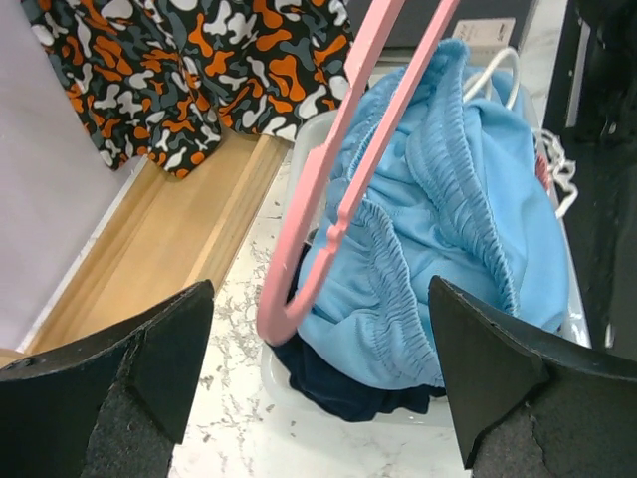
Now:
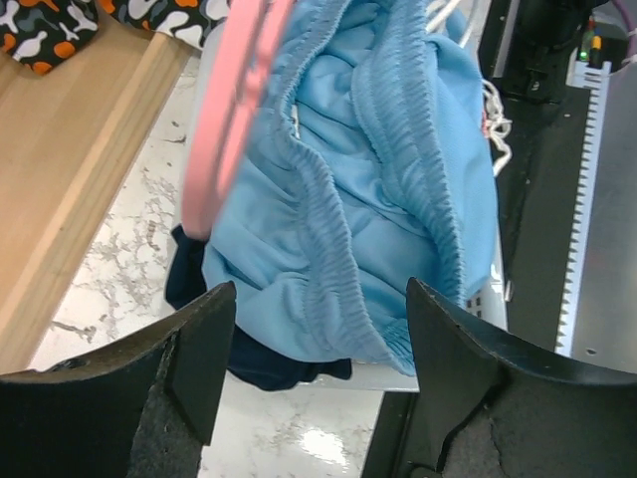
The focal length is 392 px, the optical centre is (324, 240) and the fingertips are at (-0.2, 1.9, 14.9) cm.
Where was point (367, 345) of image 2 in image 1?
[428, 365]
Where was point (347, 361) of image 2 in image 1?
[424, 398]
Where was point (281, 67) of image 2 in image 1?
[351, 144]
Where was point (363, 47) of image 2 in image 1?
[419, 119]
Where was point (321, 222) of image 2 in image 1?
[386, 263]
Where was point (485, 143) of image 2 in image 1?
[544, 185]
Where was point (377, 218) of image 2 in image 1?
[439, 258]
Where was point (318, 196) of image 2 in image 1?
[383, 242]
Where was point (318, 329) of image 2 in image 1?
[387, 355]
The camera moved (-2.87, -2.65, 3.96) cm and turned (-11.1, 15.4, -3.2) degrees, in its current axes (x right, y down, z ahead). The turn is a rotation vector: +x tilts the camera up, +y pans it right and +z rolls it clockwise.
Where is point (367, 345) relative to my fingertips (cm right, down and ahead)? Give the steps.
Same point in image 1: (428, 365)
Lens distortion: small
Without the rotation = (428, 365) rotated by (11.1, -15.4, 3.2) degrees = (314, 285)
Parallax in y = 285 - 345 = -60 px
Pixels from centre = 285 - 240 = 45 px
Depth = (focal length * move down - pixels from centre * move ahead) / parallax = (392 * (-2.65) - 45 * 3.96) / (-60) = (-1038.8 - 178.2) / (-60) = -1217 / (-60) = 20.3 cm
Right of the camera = (x - centre x) * depth / focal length = (367 - 324) * 20.3 / 392 = 2.2 cm
Down from the camera = (y - centre y) * depth / focal length = (345 - 240) * 20.3 / 392 = 5.4 cm
Offset = (right, down, depth) - fingertips = (2.2, 5.4, 20.3) - (-0.2, 1.9, 14.9) = (2.4, 3.5, 5.4) cm
Between the fingers? no
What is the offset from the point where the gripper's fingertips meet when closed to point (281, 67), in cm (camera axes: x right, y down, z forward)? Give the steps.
Same point in image 1: (351, 144)
Lens distortion: small
Without the rotation = (351, 144) rotated by (11.1, -15.4, 3.2) degrees = (251, 54)
Parallax in x = 251 - 281 = -30 px
Pixels from centre = 251 - 324 = -73 px
Depth = (focal length * move right - pixels from centre * move ahead) / parallax = (392 * (-2.87) - (-73) * 3.96) / (-30) = (-1125.04 - (-289.08)) / (-30) = -835.96 / (-30) = 27.9 cm
Right of the camera = (x - centre x) * depth / focal length = (281 - 324) * 27.9 / 392 = -3.1 cm
Down from the camera = (y - centre y) * depth / focal length = (67 - 240) * 27.9 / 392 = -12.3 cm
Offset = (right, down, depth) - fingertips = (-3.1, -12.3, 27.9) - (-0.2, 1.9, 14.9) = (-2.9, -14.2, 13.0) cm
Between the fingers? no
